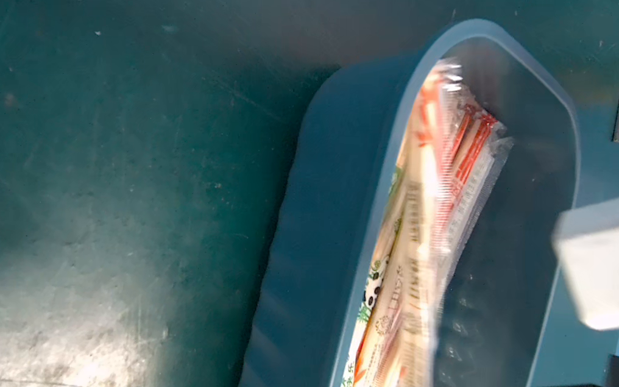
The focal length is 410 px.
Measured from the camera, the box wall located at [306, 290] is 0.148 m away.
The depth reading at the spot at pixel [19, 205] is 0.121 m.
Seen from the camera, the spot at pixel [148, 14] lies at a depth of 0.131 m.
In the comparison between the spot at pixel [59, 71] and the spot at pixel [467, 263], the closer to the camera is the spot at pixel [59, 71].
